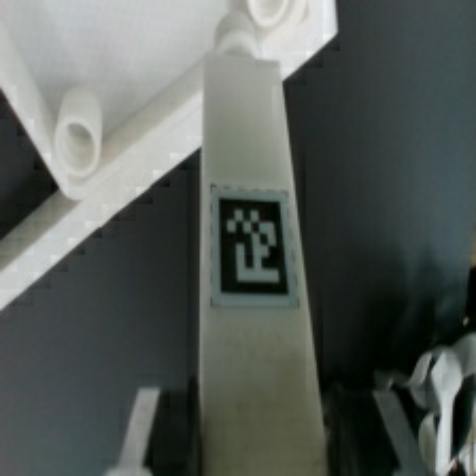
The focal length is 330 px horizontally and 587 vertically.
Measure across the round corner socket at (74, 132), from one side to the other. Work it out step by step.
True size ~ 3.3 cm
Opposite edges: (56, 132), (100, 132)
Size in pixels = 100 - 56 = 44 px
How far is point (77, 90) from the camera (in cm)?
27.1
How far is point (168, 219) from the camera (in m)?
0.354
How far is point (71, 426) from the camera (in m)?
0.456
